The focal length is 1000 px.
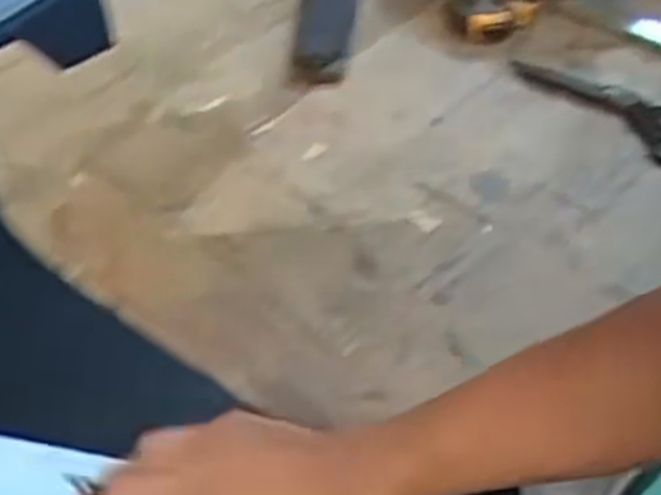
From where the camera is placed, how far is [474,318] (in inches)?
30.86

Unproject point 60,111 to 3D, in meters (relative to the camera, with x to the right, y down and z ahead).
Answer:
(-0.260, -0.131, 0.958)

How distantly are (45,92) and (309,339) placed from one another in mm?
390

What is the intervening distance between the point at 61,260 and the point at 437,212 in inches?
12.56

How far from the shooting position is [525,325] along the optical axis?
78.2cm

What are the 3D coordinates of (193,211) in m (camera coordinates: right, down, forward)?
(-0.120, -0.032, 0.872)

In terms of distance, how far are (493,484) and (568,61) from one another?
1.841 feet

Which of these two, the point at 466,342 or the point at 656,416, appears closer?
the point at 656,416

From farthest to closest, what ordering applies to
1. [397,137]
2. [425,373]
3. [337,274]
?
1. [397,137]
2. [337,274]
3. [425,373]

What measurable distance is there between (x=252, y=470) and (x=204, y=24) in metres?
0.633

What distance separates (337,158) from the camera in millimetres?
903

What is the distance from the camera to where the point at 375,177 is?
0.889 m

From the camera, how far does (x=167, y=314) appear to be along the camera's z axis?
79.4cm

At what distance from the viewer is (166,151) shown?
3.022ft

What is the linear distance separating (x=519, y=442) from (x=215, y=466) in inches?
6.50

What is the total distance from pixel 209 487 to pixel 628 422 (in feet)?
0.735

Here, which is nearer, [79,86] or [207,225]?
[207,225]

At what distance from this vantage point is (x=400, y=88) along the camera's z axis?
0.963 metres

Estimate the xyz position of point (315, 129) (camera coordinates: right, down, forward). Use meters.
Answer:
(-0.014, -0.110, 0.928)

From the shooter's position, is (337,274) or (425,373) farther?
(337,274)

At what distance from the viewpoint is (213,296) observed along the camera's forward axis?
0.814 metres

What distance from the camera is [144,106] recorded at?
3.159 ft

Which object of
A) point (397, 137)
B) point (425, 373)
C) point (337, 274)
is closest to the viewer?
point (425, 373)
